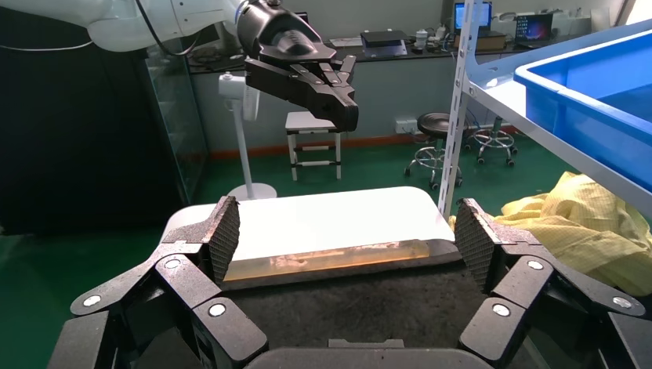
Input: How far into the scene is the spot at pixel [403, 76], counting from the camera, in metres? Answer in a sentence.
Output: In camera coordinates, the spot at pixel [403, 76] has a depth of 2.52 m.
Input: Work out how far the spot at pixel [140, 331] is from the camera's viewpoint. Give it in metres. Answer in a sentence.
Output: Relative to the camera, the spot at pixel [140, 331] sits at a depth of 0.09 m.
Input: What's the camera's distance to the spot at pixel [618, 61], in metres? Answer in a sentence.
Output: Looking through the camera, the spot at pixel [618, 61] is about 0.43 m away.
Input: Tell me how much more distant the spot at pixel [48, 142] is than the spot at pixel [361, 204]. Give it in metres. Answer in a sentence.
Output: The depth gap between the spot at pixel [361, 204] and the farther spot at pixel [48, 142] is 0.89 m.
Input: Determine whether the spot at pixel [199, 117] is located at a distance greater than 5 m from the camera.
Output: no
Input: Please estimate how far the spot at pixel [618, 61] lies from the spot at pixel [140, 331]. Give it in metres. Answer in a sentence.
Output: Taking depth into account, the spot at pixel [618, 61] and the spot at pixel [140, 331] are 0.58 m apart.
